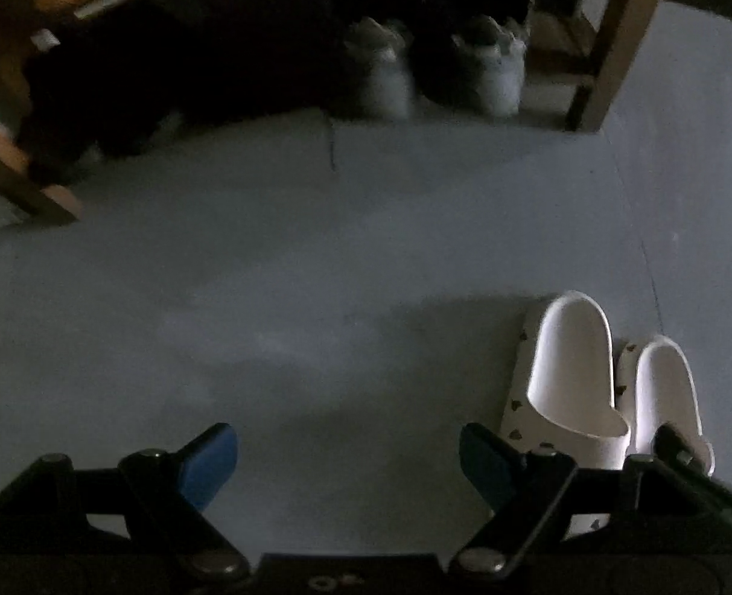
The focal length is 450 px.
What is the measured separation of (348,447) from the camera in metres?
0.380

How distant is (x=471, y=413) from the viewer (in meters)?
0.385

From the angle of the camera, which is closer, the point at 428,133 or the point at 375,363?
the point at 375,363

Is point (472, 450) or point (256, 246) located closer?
point (472, 450)

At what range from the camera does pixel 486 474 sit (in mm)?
114

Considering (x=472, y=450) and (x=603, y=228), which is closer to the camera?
(x=472, y=450)

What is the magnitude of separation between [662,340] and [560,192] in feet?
0.636

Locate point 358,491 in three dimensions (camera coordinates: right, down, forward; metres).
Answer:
(-0.006, 0.167, 0.366)

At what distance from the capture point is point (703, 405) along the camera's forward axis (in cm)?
37.1

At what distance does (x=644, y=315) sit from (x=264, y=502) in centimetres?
41.8

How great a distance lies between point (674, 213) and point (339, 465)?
472 millimetres

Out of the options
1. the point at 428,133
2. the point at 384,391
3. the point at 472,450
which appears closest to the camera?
the point at 472,450

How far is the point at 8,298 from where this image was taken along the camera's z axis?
1.536 ft

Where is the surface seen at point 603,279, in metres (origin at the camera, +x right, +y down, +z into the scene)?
(0.246, -0.022, 0.423)

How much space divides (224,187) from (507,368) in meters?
0.359

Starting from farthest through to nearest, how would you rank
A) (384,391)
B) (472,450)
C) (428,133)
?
(428,133) > (384,391) > (472,450)

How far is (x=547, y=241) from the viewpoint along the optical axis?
1.440ft

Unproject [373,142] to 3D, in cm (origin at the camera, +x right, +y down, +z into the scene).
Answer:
(0.9, -17.5, 49.1)

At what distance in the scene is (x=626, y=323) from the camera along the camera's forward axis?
0.407 meters

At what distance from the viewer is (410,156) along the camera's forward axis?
482 millimetres

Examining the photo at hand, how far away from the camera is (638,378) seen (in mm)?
355

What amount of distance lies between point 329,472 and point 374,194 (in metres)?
0.280

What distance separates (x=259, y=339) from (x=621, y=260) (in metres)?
0.383
